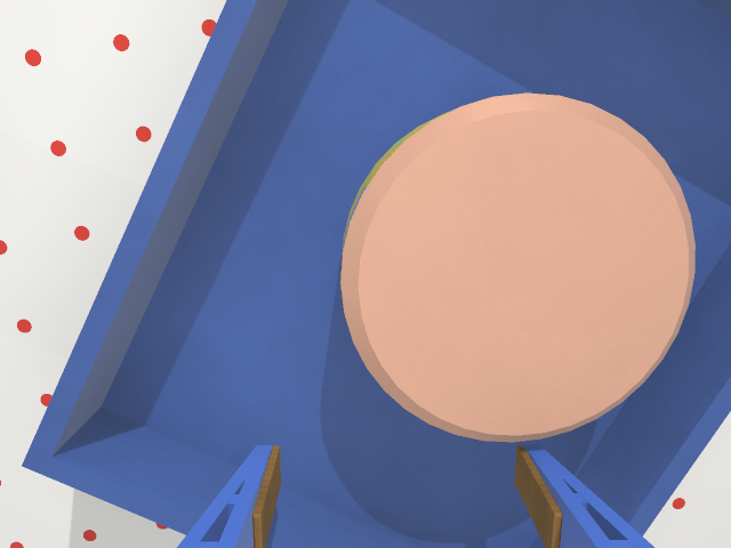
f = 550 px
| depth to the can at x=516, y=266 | 0.125 meters. |
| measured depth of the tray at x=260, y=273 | 0.159 meters. |
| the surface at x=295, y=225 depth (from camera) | 0.157 meters. |
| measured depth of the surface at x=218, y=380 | 0.166 meters. |
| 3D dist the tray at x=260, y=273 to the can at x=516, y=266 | 0.074 meters. |
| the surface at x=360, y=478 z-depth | 0.174 meters. |
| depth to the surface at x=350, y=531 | 0.170 meters. |
